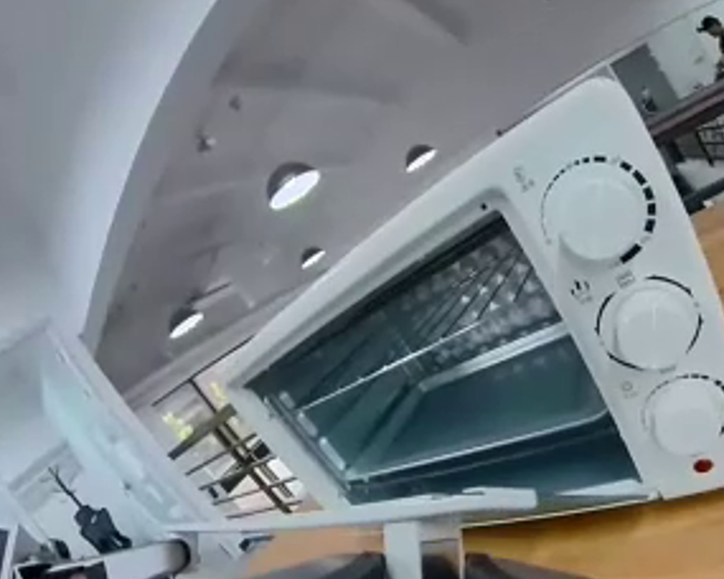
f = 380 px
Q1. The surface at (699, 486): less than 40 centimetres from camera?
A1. yes

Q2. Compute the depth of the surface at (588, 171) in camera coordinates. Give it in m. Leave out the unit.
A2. 0.16

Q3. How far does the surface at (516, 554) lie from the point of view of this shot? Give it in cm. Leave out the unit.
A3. 26

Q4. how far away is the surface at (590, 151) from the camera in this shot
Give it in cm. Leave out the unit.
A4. 16

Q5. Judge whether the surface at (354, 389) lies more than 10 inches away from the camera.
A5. yes

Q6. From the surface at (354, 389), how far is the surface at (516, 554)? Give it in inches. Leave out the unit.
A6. 11

